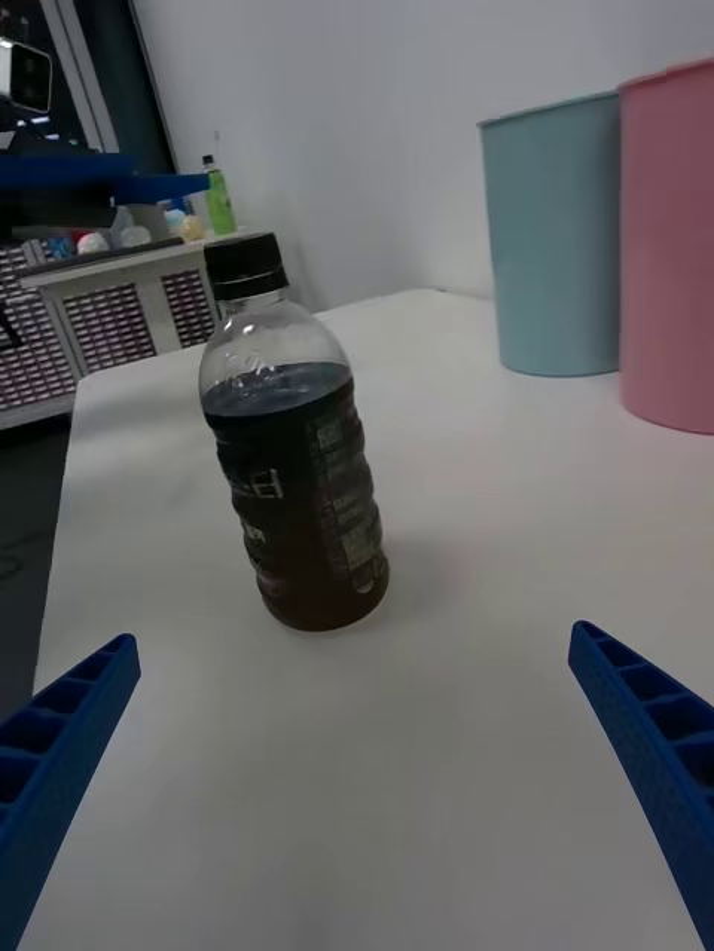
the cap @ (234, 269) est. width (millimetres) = 29
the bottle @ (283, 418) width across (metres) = 0.063
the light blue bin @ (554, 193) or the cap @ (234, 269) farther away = light blue bin
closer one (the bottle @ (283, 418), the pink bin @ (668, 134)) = bottle
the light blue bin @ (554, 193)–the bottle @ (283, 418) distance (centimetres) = 36.4
